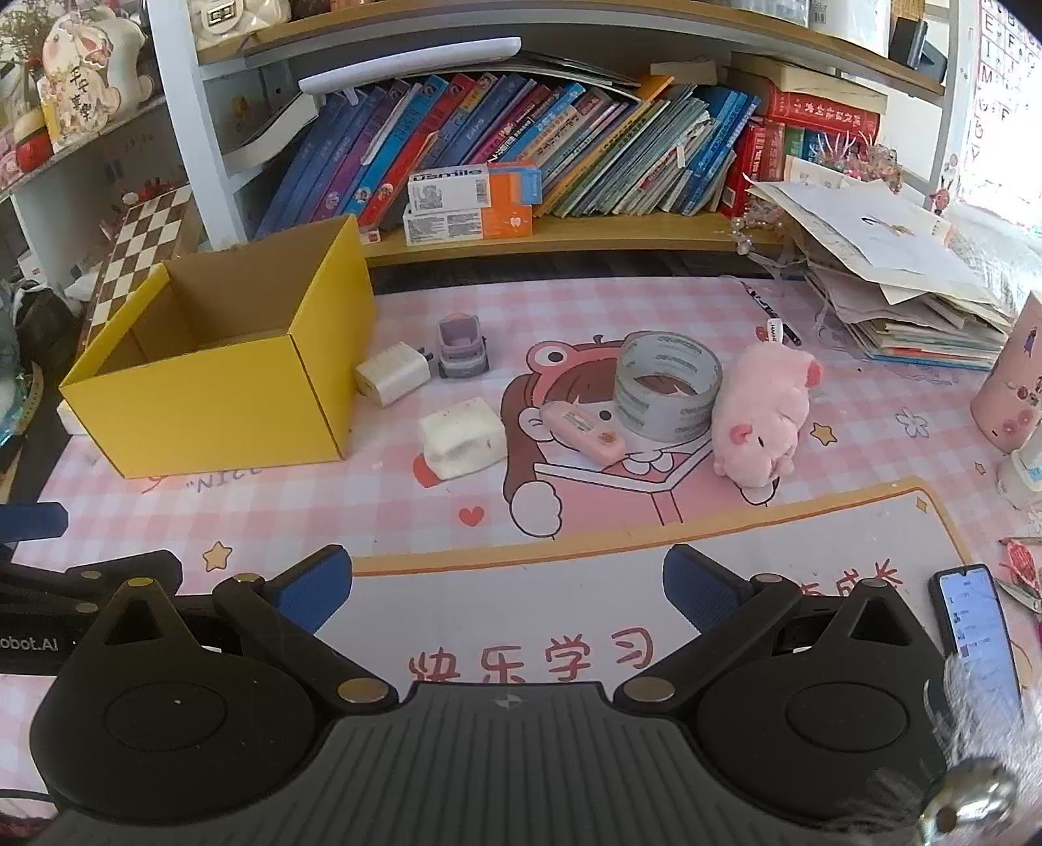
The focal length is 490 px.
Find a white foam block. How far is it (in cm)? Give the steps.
Location: (462, 436)
Edge pixels: (423, 453), (502, 423)
Size in pixels = sqrt((502 - 423)**2 + (453 - 423)**2) = 85 px
Actual size ~ 5.9 cm
Depth = focal length * actual size / size in pixels = 490 * 5.9 / 85 = 34.0 cm
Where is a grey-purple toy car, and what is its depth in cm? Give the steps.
Location: (462, 345)
Edge pixels: (463, 313), (463, 378)
Size in pixels = 378 - 313 = 65 px
Actual size ~ 5.5 cm
Depth = focal length * actual size / size in pixels = 490 * 5.5 / 65 = 41.5 cm
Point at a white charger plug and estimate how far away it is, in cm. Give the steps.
Location: (393, 372)
Edge pixels: (360, 392), (422, 355)
Size in pixels = sqrt((422 - 360)**2 + (392 - 355)**2) = 72 px
Actual size ~ 6.2 cm
Depth = focal length * actual size / size in pixels = 490 * 6.2 / 72 = 42.2 cm
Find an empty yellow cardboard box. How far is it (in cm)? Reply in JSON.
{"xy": [215, 403], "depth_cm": 30.8}
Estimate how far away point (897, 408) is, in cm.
36.5
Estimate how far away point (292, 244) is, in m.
0.434
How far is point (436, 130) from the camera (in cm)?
48.0
